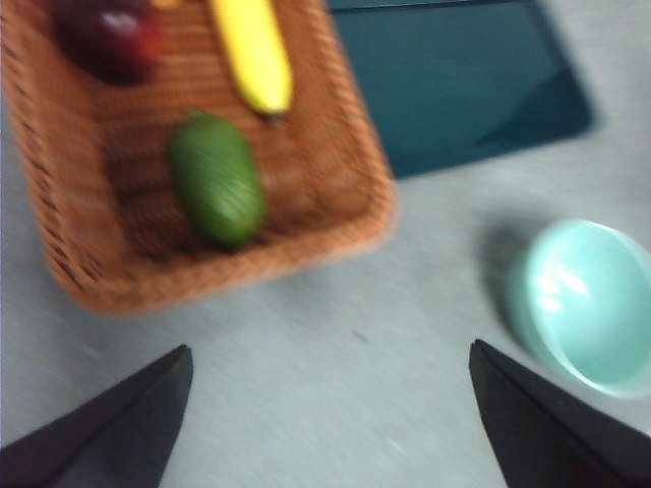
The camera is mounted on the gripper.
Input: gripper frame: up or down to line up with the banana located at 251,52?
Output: up
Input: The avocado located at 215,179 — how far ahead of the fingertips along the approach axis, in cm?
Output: 15.4
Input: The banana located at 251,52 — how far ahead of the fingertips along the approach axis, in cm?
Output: 22.8
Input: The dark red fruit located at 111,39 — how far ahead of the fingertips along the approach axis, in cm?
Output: 18.6
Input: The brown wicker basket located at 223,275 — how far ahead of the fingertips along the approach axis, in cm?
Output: 12.3
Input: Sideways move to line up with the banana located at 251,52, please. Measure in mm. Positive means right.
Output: -55
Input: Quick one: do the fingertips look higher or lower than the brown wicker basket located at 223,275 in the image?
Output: lower
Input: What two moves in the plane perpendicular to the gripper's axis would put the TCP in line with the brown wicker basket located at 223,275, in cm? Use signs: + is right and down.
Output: [-6.0, 3.2]
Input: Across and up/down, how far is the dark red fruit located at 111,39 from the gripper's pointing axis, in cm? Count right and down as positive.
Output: [-12.8, -8.8]
